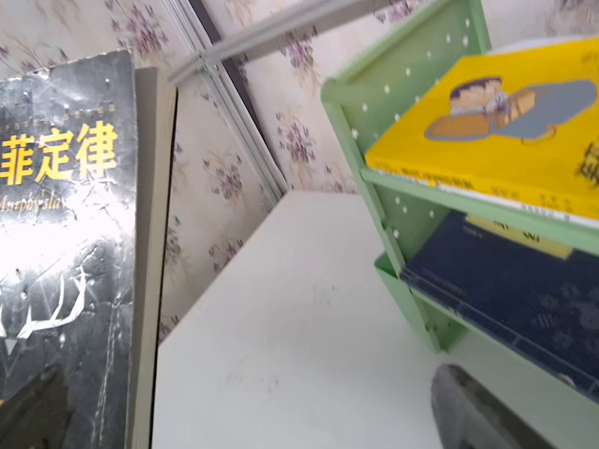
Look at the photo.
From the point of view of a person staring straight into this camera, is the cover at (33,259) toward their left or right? Right
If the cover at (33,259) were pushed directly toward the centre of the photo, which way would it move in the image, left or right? Right
